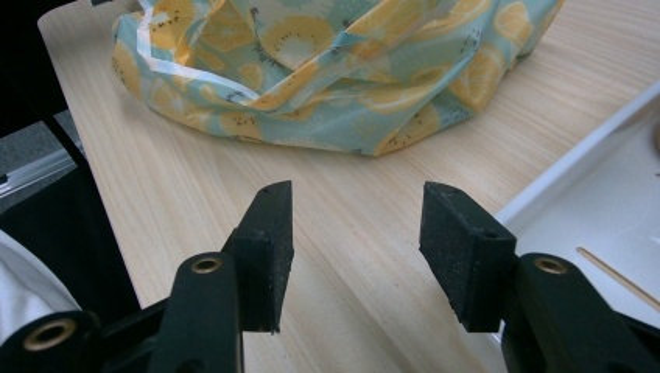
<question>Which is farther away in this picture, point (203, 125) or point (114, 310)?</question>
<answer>Point (114, 310).</answer>
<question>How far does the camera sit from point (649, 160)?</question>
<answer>Around 16.9 cm.</answer>
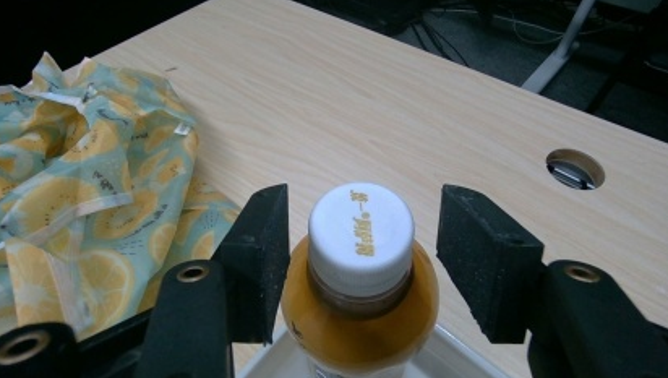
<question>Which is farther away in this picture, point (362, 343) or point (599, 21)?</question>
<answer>Point (599, 21).</answer>
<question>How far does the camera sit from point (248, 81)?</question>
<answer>Around 41.7 cm.</answer>
